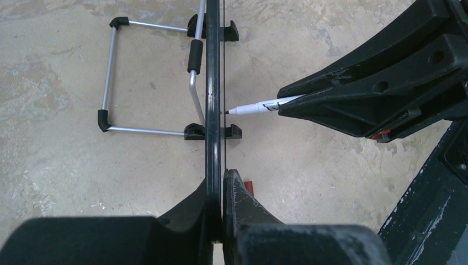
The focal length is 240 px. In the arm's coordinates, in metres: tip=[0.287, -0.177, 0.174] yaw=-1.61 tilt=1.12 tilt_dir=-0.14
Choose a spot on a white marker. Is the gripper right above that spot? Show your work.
White marker: at (267, 106)
Spot straight below the gripper: (202, 187)
Gap right in the picture ≈ 0.044 m
Gap up in the picture ≈ 0.066 m
Picture right, in the arm's axes = (cos(yaw), sin(yaw)) = (cos(-1.61), sin(-1.61)) = (-0.039, -0.999)
Picture up, in the arm's axes = (-sin(yaw), cos(yaw)) = (0.999, -0.039)
Move = gap right × picture right + gap up × picture up = 0.044 × (-0.039, -0.999) + 0.066 × (0.999, -0.039) = (0.064, -0.047) m
Target = tip + move = (0.287, -0.177) + (0.064, -0.047) = (0.351, -0.224) m
Distance to move = √(0.064² + (-0.047)²) = 0.079 m
Lined up (within 0.02 m)? 0.079 ≥ 0.02, so no
